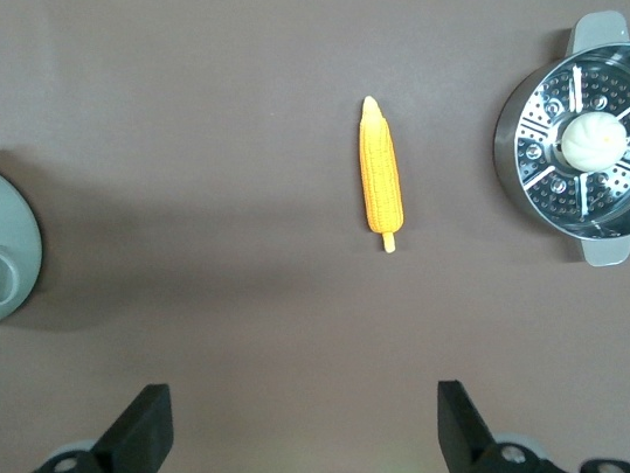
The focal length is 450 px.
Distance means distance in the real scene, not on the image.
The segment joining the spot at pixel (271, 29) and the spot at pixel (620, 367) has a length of 70.1 cm.
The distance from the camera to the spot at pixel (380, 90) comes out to 59.7 cm.
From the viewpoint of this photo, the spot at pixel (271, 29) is 58.9 cm away.
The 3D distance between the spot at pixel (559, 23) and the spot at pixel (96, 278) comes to 73.2 cm.
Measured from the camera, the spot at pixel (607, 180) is 60.1 cm away.
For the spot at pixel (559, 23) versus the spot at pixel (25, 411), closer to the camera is the spot at pixel (559, 23).
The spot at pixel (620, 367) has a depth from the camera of 65.8 cm.
